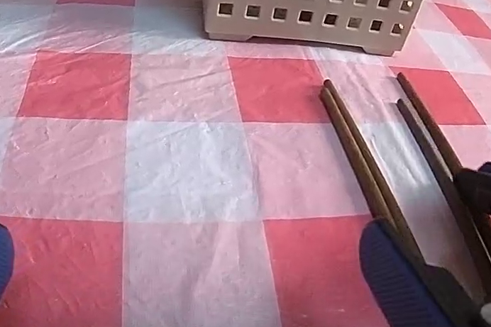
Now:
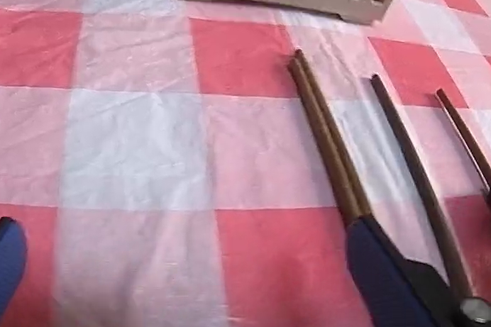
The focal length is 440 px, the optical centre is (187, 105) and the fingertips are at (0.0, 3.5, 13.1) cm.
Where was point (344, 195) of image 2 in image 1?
[376, 204]
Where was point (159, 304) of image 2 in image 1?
[218, 302]
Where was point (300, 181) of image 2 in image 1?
[336, 193]
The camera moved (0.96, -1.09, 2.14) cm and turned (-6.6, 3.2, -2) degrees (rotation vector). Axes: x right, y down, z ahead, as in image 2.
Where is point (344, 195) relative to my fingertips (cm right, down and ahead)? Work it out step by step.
Same point in image 1: (376, 204)
Lens distortion: too large to triangulate
Depth by eye ≈ 17.0 cm
Right of the camera ≈ 6.5 cm
Down from the camera ≈ 3.7 cm
From the fingertips = (right, down, depth) − fingertips = (6.5, 3.7, 17.0) − (0.0, 3.5, 13.1) = (6.5, 0.2, 3.9) cm
Is that point where the fingertips would close? no
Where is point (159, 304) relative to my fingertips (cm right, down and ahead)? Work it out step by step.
Same point in image 1: (218, 302)
Lens distortion: noticeable, but triangulation still works here
Without the rotation = (218, 302) rotated by (6.6, -3.2, 2) degrees = (187, 244)
Shift in y = 244 − 304 = -60 px
Pixels from centre = 244 − 105 = 139 px
Depth = (focal length × move down − pixels from centre × move ahead) / shift = (440 × (-1.09) − 139 × 2.14) / (-60) = (-479.6 − 297.46) / (-60) = -777.06 / (-60) = 13.0 cm
Right of the camera ≈ -0.9 cm
Down from the camera ≈ 6.3 cm
From the fingertips = (right, down, depth) − fingertips = (-0.9, 6.3, 13.0) − (0.0, 3.5, 13.1) = (-0.9, 2.8, -0.1) cm
Is that point where the fingertips would close? no
